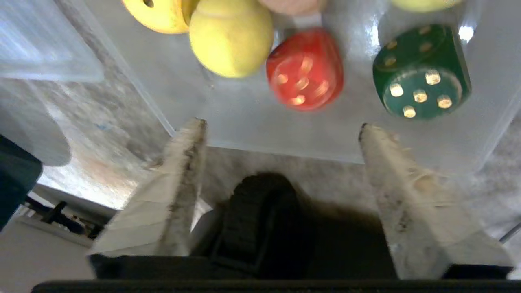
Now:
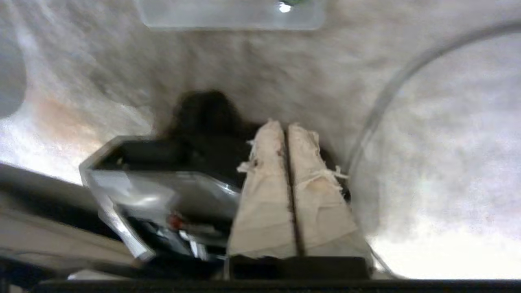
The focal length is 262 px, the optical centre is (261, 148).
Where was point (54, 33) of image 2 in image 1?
[80, 109]
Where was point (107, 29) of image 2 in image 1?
[133, 107]
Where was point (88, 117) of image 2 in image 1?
[133, 176]
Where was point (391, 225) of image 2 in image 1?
out of view
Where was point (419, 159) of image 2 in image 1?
out of view
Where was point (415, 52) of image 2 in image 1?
out of view
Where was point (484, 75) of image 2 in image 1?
out of view
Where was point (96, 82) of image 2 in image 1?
[134, 151]
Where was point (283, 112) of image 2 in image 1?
[369, 201]
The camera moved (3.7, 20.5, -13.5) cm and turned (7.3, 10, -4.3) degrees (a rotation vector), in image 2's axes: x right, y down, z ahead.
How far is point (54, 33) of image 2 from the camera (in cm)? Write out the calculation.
Match in image 1: (80, 109)
Lens distortion: small
Without the rotation = (80, 109) rotated by (-7.3, -10, 4.3) degrees = (9, 122)
Shift in y = 122 - 33 = 89 px
Pixels from centre = 122 - 148 = -26 px
Depth = (focal length · move down - pixels from centre · move ahead) / shift = (262 · 20.5 - (-26) · (-13.5)) / 89 = (5371 - 351) / 89 = 5020 / 89 = 56.4 cm
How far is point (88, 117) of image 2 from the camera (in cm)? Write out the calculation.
Match in image 1: (133, 176)
Lens distortion: small
Without the rotation = (133, 176) rotated by (-7.3, -10, 4.3) degrees = (63, 203)
Shift in y = 203 - 117 = 86 px
Pixels from centre = 203 - 148 = 55 px
Depth = (focal length · move down - pixels from centre · move ahead) / shift = (262 · 20.5 - 55 · (-13.5)) / 86 = (5371 - (-742.5)) / 86 = 6113.5 / 86 = 71.1 cm
